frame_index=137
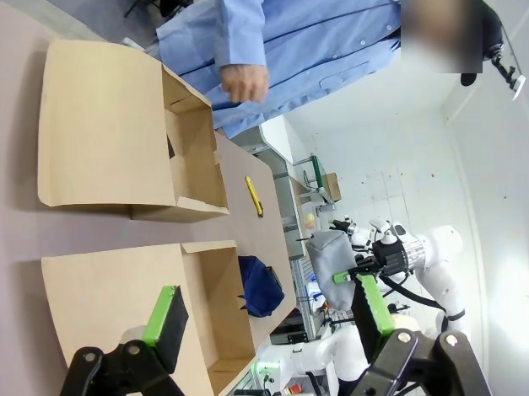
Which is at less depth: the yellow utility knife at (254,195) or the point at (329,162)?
yellow utility knife at (254,195)

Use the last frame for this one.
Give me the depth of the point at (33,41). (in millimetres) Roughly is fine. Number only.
285

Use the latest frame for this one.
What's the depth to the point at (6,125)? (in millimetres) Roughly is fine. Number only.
246

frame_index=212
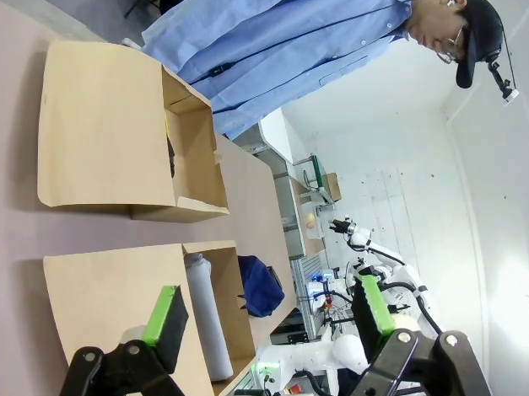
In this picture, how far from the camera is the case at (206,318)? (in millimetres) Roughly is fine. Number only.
423

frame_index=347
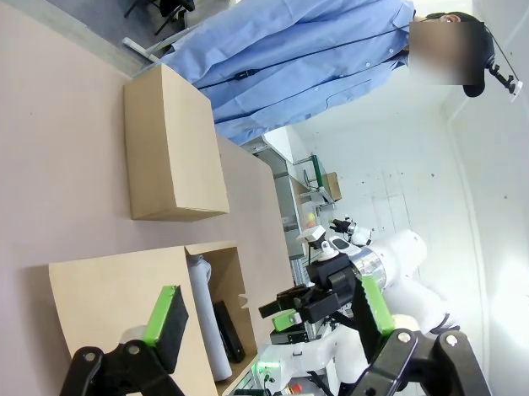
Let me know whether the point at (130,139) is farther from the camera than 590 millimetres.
no

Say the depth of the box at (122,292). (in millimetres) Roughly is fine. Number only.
300

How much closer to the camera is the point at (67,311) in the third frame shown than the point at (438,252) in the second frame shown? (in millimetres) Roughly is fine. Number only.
3031

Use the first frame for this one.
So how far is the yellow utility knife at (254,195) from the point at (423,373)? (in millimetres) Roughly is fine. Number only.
907

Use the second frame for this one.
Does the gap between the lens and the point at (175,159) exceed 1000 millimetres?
no

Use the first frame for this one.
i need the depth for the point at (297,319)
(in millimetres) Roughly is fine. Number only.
2391

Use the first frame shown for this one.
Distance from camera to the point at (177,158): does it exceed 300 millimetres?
yes

